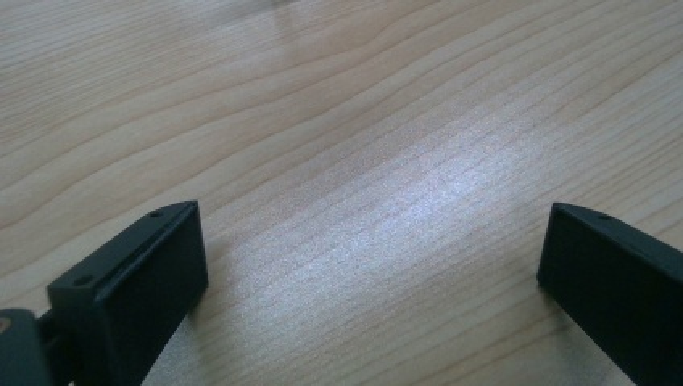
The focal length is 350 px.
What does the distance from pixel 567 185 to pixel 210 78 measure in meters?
0.130

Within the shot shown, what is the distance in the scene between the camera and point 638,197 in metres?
0.109

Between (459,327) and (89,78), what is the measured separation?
0.154 meters

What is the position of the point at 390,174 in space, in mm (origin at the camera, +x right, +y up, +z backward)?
(16, 6, -112)

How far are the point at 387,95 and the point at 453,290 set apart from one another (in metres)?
0.071

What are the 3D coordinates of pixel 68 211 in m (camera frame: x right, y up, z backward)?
(-0.084, -0.006, -0.106)

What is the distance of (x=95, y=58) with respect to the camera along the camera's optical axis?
13.5cm

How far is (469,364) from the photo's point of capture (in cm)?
8.8

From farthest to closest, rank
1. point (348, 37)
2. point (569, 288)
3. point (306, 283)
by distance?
point (348, 37) → point (306, 283) → point (569, 288)

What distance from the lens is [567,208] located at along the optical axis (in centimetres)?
7.7

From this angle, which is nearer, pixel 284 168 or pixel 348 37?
pixel 284 168

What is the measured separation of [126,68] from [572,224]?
15.4 centimetres

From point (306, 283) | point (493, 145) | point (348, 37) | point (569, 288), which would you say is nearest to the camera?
point (569, 288)

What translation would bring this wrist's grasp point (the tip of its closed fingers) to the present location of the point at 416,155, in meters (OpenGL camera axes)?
(0.015, 0.020, -0.002)

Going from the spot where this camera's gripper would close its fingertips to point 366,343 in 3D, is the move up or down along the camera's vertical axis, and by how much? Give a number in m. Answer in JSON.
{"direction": "down", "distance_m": 0.031}

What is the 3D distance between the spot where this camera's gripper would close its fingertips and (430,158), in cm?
2.7

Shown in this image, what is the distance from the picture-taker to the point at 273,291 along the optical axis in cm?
9.6

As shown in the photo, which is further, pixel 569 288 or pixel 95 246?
pixel 95 246

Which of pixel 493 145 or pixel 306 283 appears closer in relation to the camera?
pixel 306 283

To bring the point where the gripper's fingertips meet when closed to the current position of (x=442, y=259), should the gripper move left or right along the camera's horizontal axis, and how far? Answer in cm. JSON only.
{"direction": "right", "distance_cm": 1.9}

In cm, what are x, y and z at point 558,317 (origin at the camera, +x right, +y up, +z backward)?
(5.8, -3.3, -9.2)

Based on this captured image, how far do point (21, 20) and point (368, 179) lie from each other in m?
0.160

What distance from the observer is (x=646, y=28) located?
0.143m

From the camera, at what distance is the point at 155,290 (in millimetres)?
65

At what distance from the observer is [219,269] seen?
9.9cm

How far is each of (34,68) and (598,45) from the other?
220 mm

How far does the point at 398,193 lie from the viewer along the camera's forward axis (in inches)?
4.30
